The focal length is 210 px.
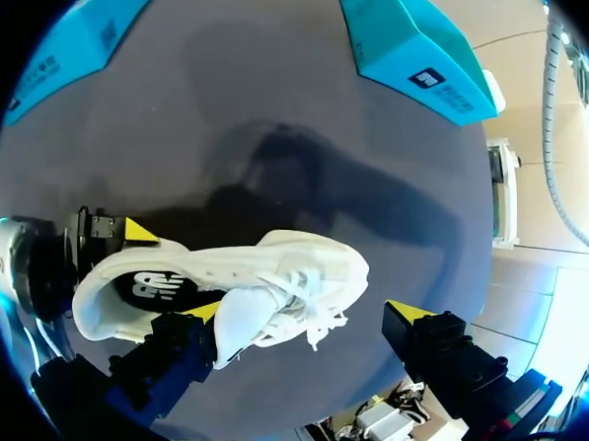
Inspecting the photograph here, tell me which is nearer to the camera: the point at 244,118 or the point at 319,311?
the point at 319,311

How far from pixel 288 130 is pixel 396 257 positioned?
0.253 meters

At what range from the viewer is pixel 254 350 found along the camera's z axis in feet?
0.752

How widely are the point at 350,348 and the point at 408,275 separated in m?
0.164

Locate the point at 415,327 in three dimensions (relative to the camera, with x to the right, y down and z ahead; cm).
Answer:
(5.2, 4.6, 7.0)

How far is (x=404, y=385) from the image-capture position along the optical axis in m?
1.423

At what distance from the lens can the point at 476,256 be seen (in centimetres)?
44.2

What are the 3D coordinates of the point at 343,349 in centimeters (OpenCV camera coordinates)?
(7.6, 20.6, 27.8)

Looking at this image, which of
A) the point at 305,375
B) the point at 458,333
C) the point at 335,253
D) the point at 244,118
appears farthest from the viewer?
the point at 305,375

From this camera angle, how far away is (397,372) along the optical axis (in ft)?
1.098

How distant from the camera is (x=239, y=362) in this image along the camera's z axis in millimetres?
223

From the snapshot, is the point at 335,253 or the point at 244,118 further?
the point at 244,118

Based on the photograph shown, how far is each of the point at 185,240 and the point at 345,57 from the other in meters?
0.364

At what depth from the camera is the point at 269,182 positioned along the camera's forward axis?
23.4cm

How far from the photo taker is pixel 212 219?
0.214 m

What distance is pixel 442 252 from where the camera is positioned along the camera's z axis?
35.9 cm

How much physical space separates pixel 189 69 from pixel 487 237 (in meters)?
0.889

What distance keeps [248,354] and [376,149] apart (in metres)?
0.345

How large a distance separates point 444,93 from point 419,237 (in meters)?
0.296

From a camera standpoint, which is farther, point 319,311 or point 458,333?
point 319,311

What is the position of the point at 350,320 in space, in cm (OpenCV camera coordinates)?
(8.3, 15.0, 27.9)

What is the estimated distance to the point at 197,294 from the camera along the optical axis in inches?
6.97

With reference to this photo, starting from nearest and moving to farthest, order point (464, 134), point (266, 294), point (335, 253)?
point (266, 294)
point (335, 253)
point (464, 134)
